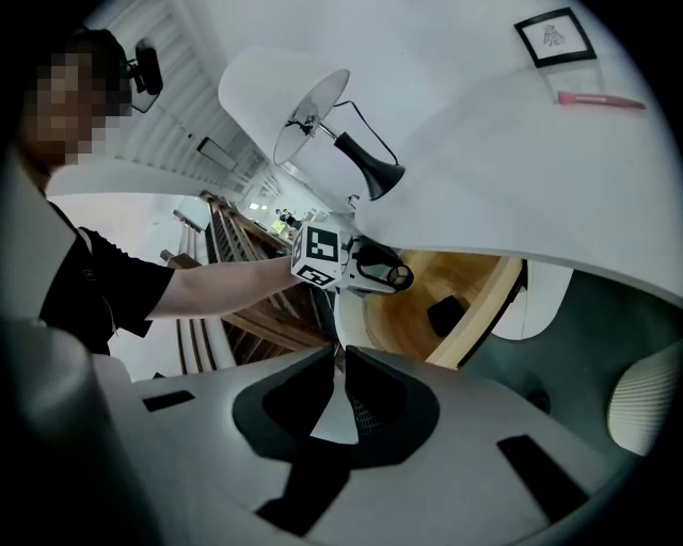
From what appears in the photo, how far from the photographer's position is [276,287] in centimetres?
28.0

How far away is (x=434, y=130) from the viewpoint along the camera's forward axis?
273 mm

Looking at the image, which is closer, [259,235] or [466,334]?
[466,334]

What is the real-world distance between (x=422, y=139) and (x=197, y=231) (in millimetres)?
5329

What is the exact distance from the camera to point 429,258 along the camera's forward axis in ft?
1.296

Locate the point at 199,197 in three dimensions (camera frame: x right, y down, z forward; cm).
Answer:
(-233.4, -114.0, 199.9)

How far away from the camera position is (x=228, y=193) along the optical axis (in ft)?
10.240

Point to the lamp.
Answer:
(286,98)

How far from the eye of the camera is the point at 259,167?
339.6 centimetres

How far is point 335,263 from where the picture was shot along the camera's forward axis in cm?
24.0

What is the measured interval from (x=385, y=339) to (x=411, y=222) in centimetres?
25.7

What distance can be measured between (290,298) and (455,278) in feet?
5.160

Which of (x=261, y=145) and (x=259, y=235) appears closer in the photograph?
(x=261, y=145)

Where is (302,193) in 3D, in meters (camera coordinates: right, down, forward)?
(-0.990, -1.881, 3.826)

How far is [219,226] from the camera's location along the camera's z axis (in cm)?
174.7

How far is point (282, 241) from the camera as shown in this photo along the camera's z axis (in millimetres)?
2871

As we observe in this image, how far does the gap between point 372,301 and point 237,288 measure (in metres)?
0.293

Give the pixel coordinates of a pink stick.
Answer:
[601, 100]

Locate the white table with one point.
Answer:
(480,161)

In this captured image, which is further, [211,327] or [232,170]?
[232,170]
